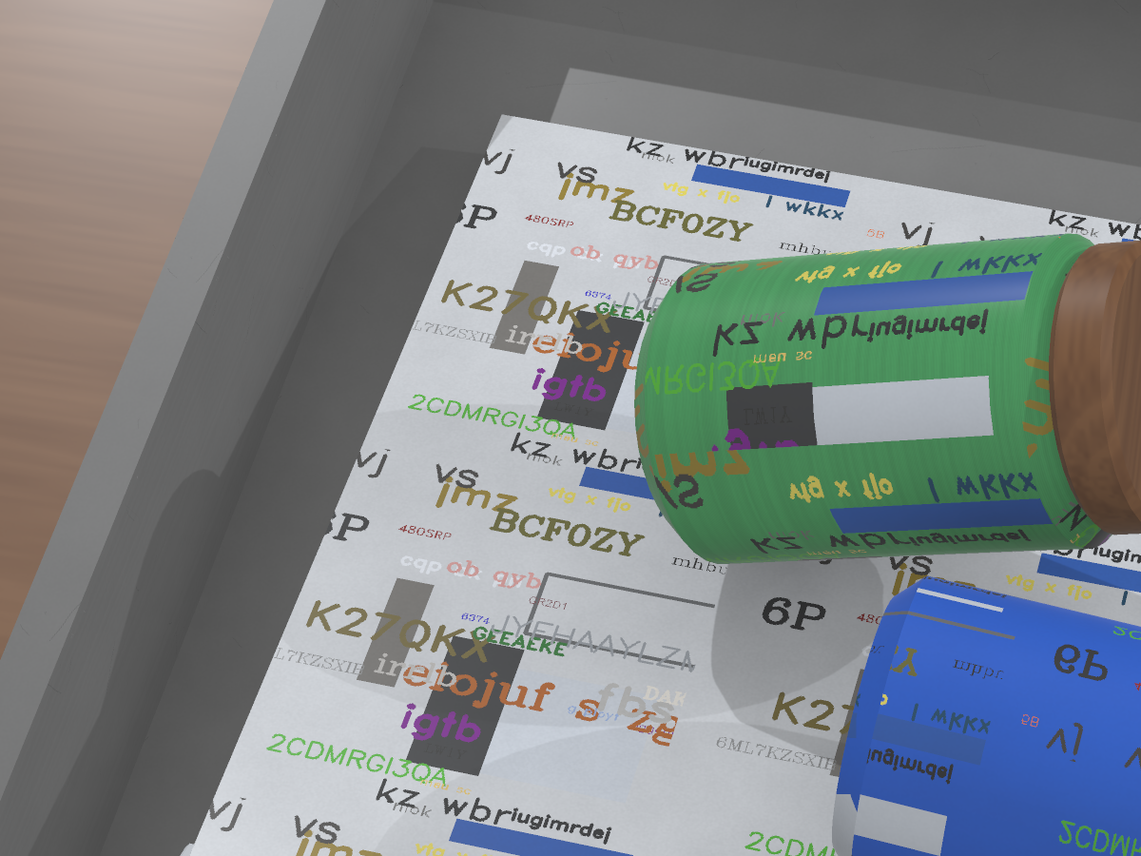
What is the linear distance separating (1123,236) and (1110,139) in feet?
0.11

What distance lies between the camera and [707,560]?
970 mm

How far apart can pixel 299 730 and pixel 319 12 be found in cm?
20.3

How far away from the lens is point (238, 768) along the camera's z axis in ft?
3.11

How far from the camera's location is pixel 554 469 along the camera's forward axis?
3.324 ft

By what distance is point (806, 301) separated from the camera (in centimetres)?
93.7

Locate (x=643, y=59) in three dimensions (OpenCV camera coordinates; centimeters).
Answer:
(2.0, -10.2, 112.3)

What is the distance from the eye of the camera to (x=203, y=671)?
103.8 centimetres

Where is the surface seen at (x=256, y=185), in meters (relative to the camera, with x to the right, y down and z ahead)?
(-0.080, -0.061, 1.031)

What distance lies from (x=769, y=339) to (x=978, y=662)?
10.1 cm

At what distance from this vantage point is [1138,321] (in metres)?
0.91

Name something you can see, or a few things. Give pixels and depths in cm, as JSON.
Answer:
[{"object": "jar", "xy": [898, 401], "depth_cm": 91.6}]

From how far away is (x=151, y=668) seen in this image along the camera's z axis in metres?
1.02

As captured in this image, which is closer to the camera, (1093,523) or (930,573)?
(1093,523)

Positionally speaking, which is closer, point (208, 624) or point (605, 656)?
point (605, 656)

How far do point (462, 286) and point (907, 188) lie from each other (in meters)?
0.12

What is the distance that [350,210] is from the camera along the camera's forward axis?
110.7 centimetres
